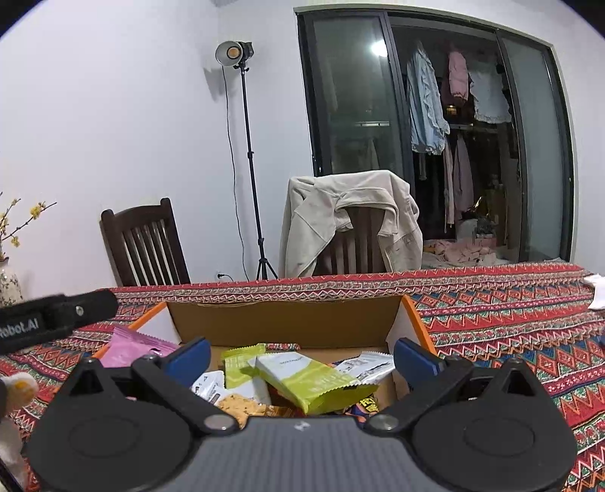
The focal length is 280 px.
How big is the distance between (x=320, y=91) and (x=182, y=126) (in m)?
1.012

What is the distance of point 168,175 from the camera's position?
1.121 meters

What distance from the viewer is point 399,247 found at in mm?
1079

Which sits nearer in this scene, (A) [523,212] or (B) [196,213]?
(B) [196,213]

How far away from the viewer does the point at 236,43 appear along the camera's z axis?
4.166ft

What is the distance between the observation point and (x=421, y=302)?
442mm

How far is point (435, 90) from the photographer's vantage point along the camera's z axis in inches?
76.20

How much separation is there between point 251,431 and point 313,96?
2.044m

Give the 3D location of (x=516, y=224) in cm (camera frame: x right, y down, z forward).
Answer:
(258.3, -58.9, 266.1)

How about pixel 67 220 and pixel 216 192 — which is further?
pixel 216 192

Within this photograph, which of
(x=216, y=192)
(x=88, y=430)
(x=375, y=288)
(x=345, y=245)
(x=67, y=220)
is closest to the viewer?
(x=88, y=430)

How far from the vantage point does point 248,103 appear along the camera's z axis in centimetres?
157.3

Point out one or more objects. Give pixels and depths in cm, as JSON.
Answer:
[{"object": "cookie packet", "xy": [242, 405], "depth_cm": 19.0}, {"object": "beige jacket", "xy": [312, 217], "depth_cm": 109.9}, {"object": "light green packet", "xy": [238, 363], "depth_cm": 30.1}, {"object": "dark wooden chair", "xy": [146, 246], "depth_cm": 94.4}, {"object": "light stand", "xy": [249, 152], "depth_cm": 163.4}, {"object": "green-and-white packet", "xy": [314, 382], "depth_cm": 19.5}]

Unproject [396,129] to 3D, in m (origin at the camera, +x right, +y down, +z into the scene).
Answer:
(0.654, -1.008, 1.712)

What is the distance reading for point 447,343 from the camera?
0.325 metres

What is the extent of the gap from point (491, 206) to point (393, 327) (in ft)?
12.469

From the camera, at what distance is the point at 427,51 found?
1840 millimetres

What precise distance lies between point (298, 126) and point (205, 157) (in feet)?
2.177
